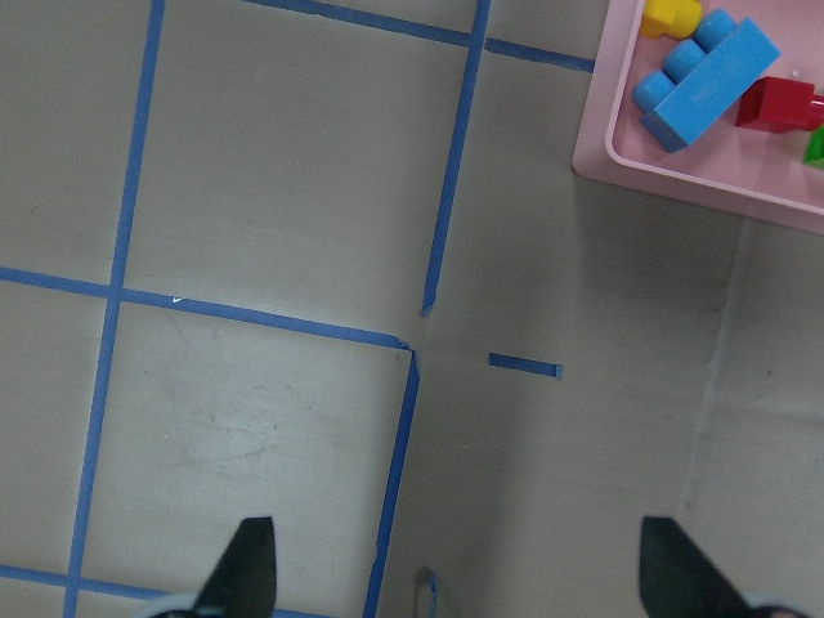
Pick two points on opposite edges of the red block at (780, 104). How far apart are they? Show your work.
Physical size ≈ 3.8 cm
Opposite edges: (780, 79), (780, 131)
Apparent size = 131 - 79 = 52 px
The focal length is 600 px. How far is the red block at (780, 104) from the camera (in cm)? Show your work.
Distance from the camera = focal length × physical size / apparent size = 600 × 3.8 / 52 = 43.8 cm
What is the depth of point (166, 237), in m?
0.462
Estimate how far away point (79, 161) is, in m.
0.454
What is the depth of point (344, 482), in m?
0.483
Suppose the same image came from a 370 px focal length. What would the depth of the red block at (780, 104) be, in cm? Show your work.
Distance from the camera = focal length × physical size / apparent size = 370 × 3.8 / 52 = 27.0 cm
